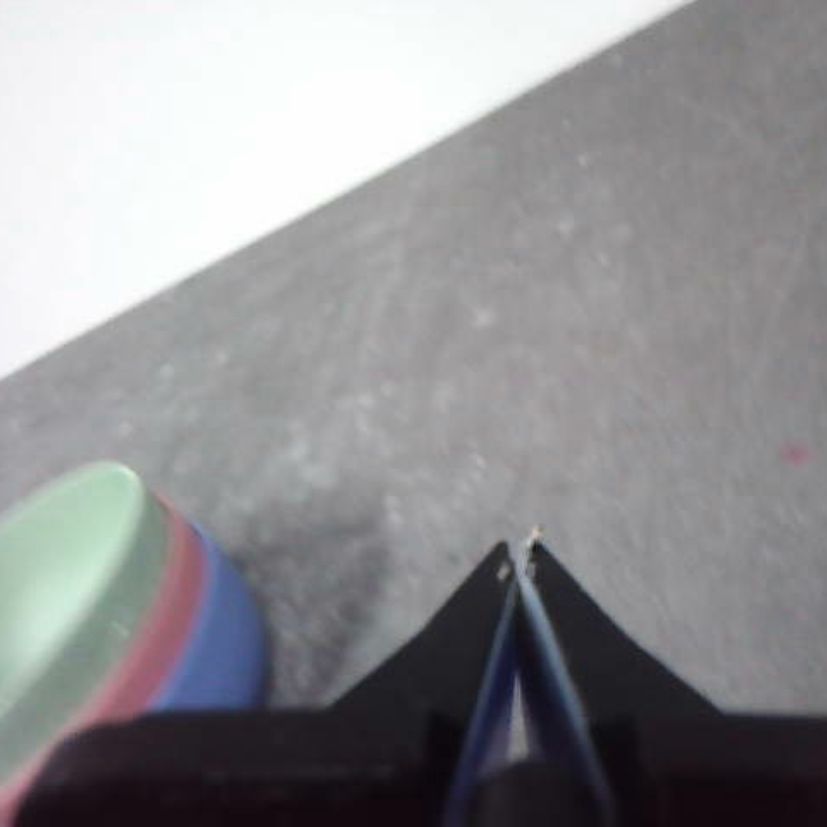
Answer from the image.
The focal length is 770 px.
With columns numbered from the right edge, is the column shift that would bring the blue bowl at pixel (219, 672) to the centre positive or negative? -> negative
With 12 o'clock as straight ahead, which is closer to the direction of the blue bowl at pixel (219, 672) for a viewer in front of the camera looking back at it: 3 o'clock or 9 o'clock? -> 3 o'clock
